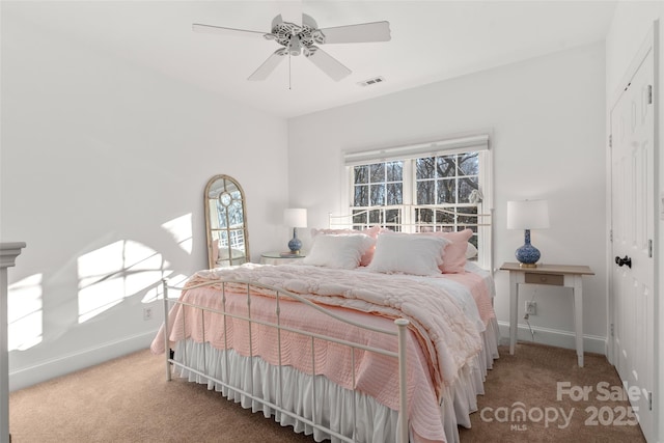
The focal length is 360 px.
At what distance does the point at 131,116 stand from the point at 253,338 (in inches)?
95.7

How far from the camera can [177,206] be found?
3676 millimetres

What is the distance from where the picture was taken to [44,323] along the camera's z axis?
271 cm

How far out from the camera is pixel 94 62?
3039 millimetres

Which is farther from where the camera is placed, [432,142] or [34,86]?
[432,142]

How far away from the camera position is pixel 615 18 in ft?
8.48

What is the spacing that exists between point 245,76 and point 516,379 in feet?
11.5

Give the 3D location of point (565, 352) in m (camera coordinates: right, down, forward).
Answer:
(1.96, 1.10, 3.05)

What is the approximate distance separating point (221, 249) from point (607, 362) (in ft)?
12.0

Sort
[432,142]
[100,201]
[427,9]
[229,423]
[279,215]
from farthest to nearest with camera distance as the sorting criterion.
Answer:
[279,215], [432,142], [100,201], [427,9], [229,423]

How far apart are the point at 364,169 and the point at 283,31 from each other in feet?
7.64

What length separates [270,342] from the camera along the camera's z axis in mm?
2041

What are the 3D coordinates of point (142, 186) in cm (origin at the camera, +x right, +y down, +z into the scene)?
(-176, -33, 338)

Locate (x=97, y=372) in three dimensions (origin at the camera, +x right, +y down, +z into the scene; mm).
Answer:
(-1825, 1176, 2822)

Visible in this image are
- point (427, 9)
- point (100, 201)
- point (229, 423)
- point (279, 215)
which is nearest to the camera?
point (229, 423)

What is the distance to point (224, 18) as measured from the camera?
2.59m

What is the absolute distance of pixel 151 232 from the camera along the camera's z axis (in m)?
3.45

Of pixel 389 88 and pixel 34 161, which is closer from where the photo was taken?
pixel 34 161

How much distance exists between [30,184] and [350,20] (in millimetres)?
2612

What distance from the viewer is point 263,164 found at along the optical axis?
4.66m

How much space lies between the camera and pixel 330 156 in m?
4.61

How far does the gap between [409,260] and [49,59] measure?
3169 millimetres
